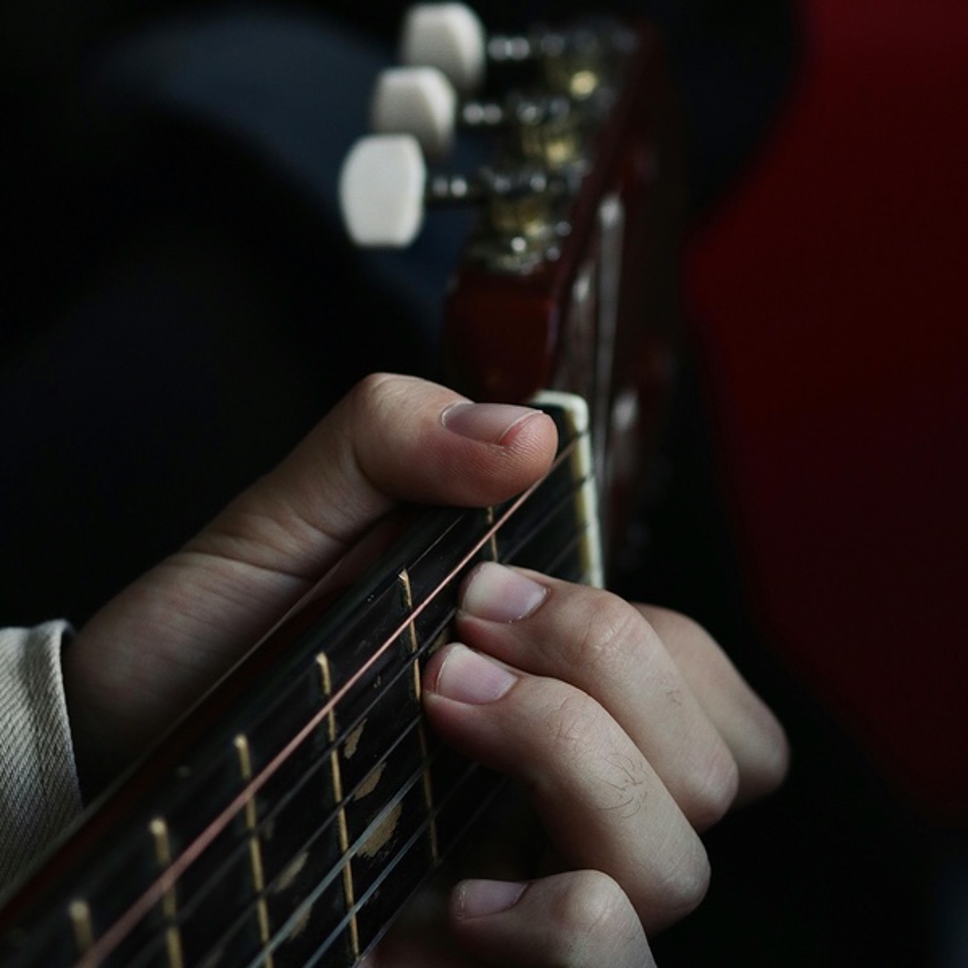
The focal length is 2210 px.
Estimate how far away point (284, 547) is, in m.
0.339
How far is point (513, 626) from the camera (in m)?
0.324
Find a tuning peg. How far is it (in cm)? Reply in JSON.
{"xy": [410, 189], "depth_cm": 39.8}
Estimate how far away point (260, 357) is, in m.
0.497
